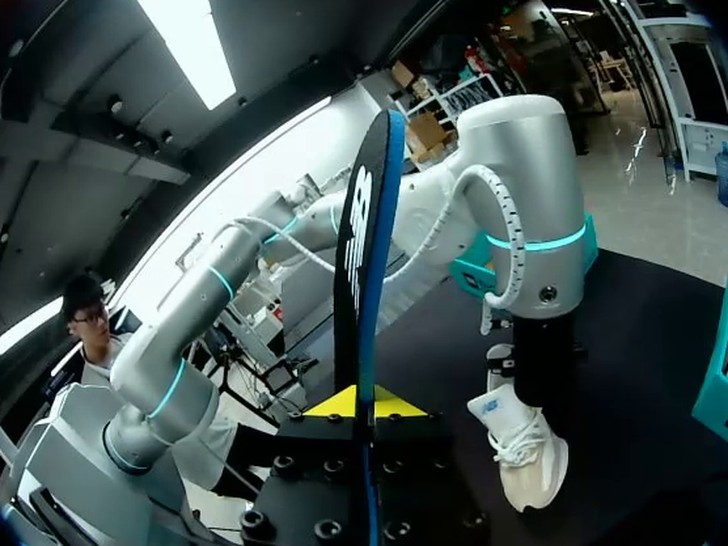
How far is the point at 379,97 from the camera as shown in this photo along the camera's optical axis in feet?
14.27

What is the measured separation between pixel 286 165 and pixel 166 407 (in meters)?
4.58

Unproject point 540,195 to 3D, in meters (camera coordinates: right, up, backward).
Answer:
(0.128, 0.058, -0.165)

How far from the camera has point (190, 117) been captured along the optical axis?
2943mm

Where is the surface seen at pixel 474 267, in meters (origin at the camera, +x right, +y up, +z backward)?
(0.287, 0.016, -0.675)

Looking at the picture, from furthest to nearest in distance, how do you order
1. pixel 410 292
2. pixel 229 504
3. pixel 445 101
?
pixel 445 101 → pixel 229 504 → pixel 410 292

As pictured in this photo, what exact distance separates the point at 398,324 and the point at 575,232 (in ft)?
2.63

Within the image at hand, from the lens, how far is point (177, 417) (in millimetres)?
289

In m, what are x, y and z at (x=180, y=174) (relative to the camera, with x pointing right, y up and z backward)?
(-2.986, 1.635, -3.551)

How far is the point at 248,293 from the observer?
422.2cm

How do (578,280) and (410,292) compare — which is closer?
(578,280)

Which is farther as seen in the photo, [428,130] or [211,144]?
[211,144]

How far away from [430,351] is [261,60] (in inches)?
169.15

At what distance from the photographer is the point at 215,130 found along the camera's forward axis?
382.6 centimetres

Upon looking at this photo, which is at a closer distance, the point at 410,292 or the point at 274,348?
the point at 410,292

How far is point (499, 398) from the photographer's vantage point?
0.28 metres

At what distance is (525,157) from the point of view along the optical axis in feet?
0.52

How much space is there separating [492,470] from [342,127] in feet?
16.27

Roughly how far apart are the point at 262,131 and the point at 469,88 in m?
3.34

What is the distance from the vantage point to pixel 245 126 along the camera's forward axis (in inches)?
156.09

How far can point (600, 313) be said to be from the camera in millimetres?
448

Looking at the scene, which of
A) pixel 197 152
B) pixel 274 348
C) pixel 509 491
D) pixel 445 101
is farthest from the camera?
pixel 197 152

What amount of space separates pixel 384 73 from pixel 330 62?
103.8cm
